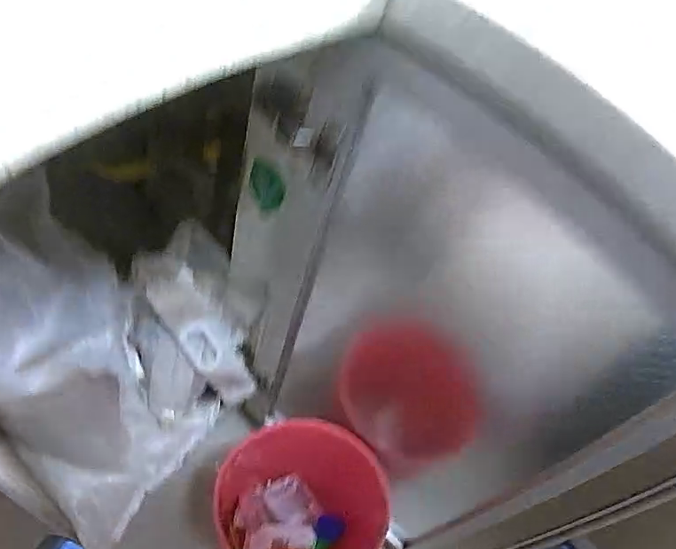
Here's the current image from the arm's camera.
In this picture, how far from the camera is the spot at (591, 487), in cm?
around 39.3 centimeters

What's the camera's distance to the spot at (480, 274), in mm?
around 378 millimeters

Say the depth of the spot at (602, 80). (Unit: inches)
around 9.4 inches

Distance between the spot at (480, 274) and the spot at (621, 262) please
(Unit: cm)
around 11.5 centimeters

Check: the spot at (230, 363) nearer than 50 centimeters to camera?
no

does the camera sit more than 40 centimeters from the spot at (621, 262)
no

